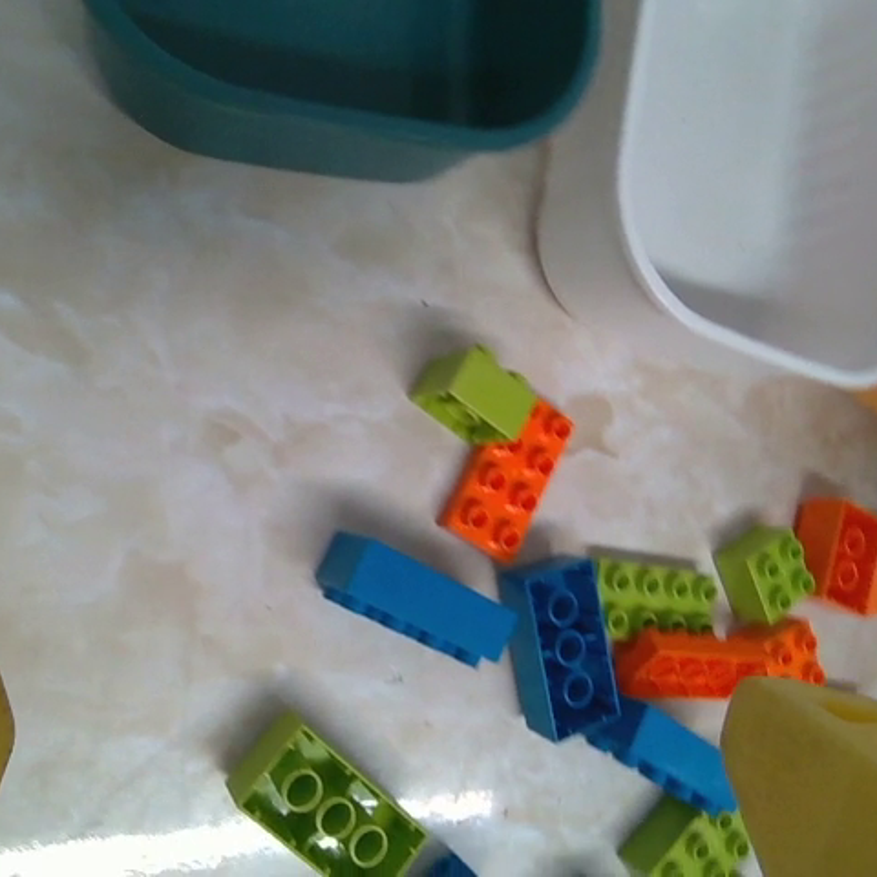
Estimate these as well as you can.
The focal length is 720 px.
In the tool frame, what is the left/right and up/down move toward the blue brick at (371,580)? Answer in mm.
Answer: 1 millimetre right and 68 millimetres down
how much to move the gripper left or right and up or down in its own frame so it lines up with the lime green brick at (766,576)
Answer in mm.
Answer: 173 millimetres right and 115 millimetres down
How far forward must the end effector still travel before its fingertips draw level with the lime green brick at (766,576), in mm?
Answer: 185 millimetres
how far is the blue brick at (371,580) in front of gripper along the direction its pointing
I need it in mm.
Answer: 119 millimetres
